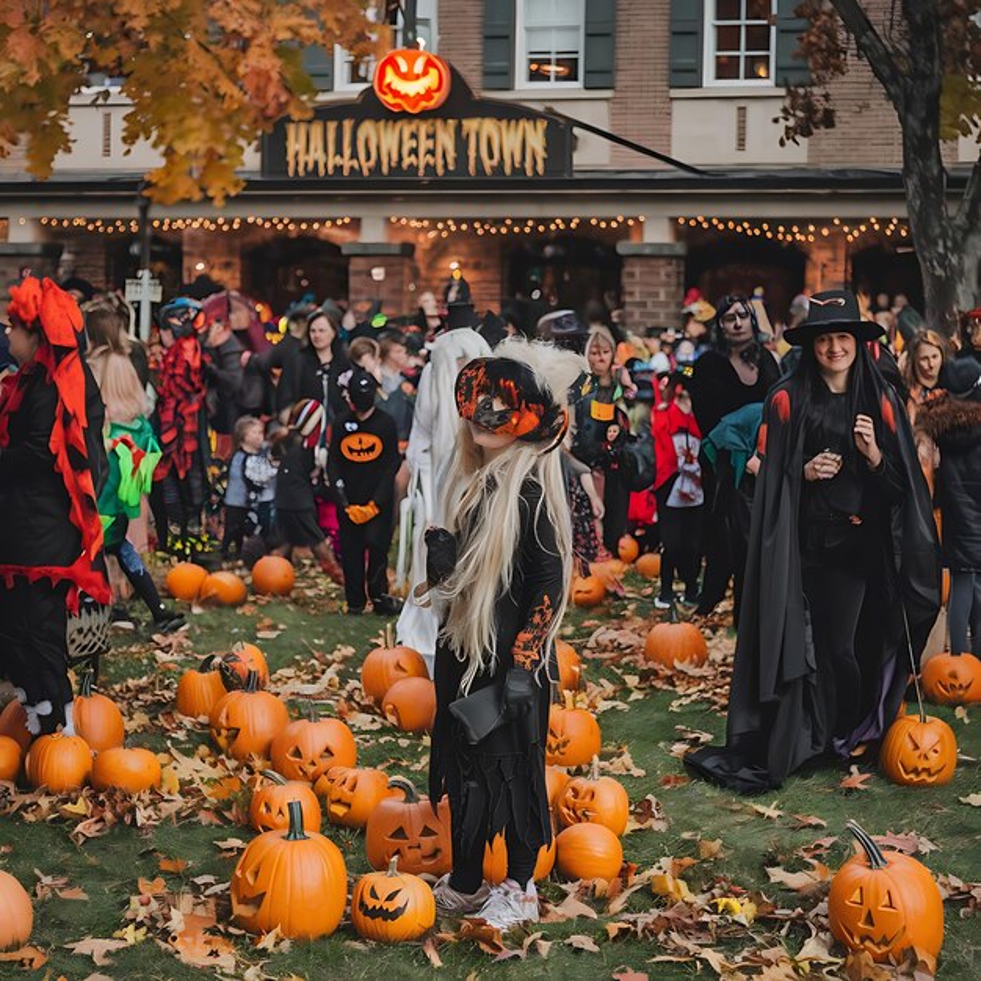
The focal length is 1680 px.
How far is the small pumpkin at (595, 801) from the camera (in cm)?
646.5
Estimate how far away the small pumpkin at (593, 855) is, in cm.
606.6
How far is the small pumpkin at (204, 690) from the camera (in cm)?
837.5
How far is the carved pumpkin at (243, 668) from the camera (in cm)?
832.8
